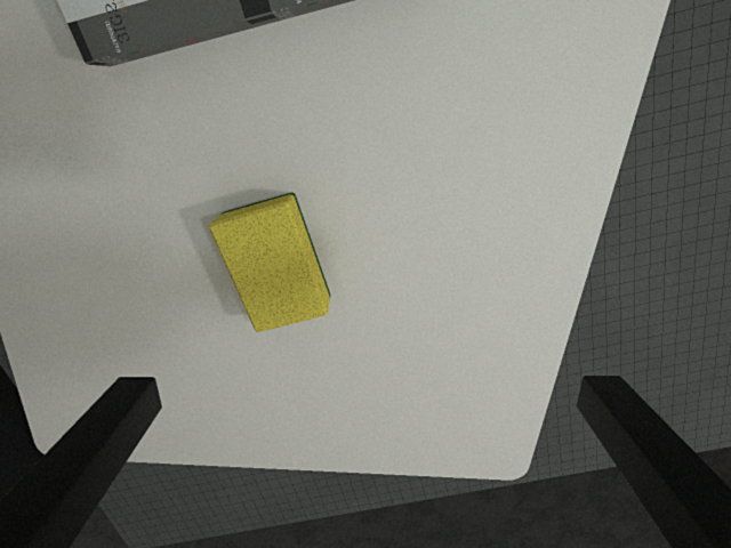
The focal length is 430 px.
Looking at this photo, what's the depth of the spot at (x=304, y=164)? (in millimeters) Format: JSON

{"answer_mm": 293}

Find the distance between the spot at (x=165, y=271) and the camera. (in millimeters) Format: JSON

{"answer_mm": 324}

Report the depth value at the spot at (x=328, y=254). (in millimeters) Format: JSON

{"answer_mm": 319}

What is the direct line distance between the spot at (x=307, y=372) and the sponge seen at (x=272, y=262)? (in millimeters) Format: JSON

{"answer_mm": 119}

